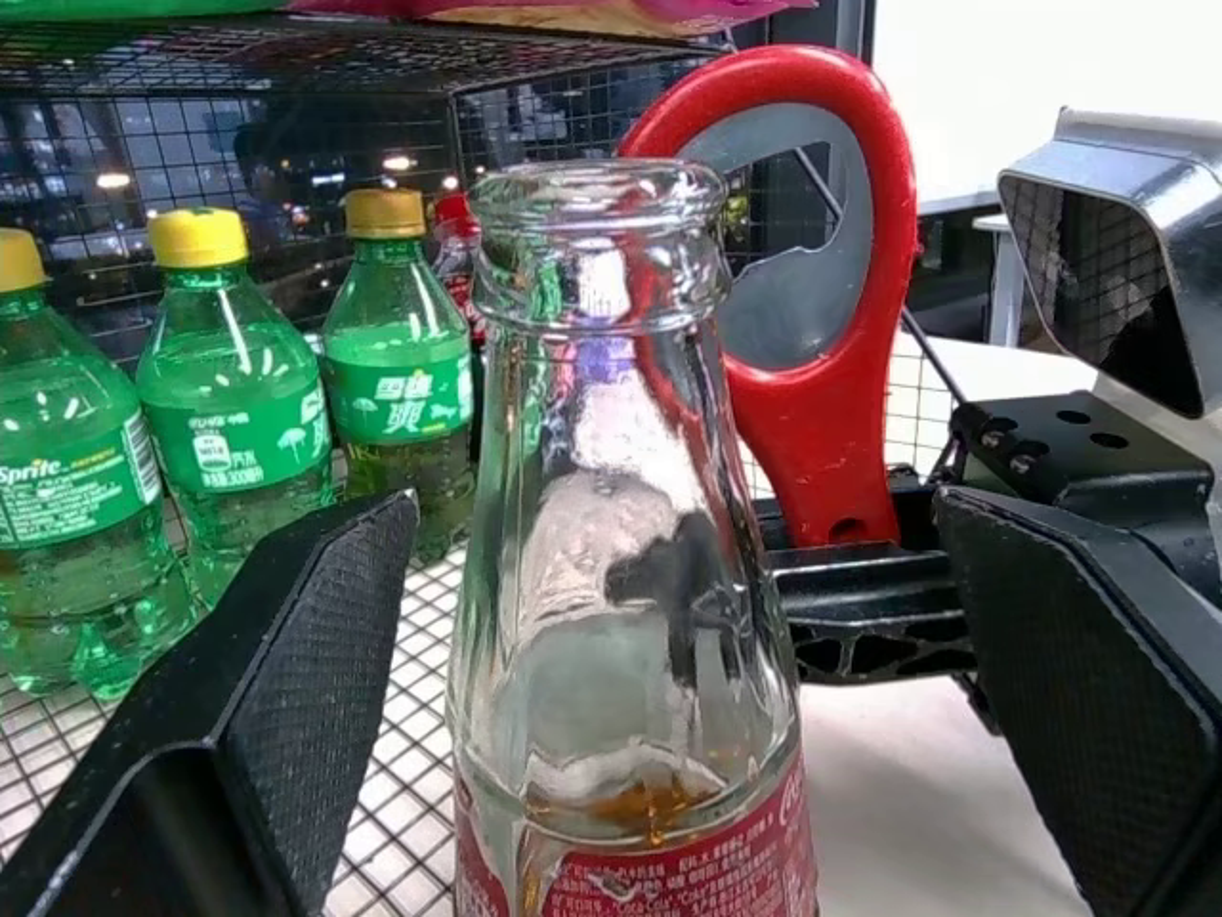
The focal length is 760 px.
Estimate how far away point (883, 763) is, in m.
0.223
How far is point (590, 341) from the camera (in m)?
0.089
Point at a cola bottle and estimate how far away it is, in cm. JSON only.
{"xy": [608, 300], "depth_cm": 8.8}
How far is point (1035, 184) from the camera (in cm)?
12.6
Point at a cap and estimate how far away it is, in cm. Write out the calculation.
Pixel: (201, 237)
Edge pixels: (195, 210), (200, 267)
Span in pixels = √((200 − 195)² + (267 − 210)²) = 57 px
Physical span ≈ 1.9 cm
Distance = focal length × physical span / span in pixels = 760 × 1.9 / 57 = 25.3 cm
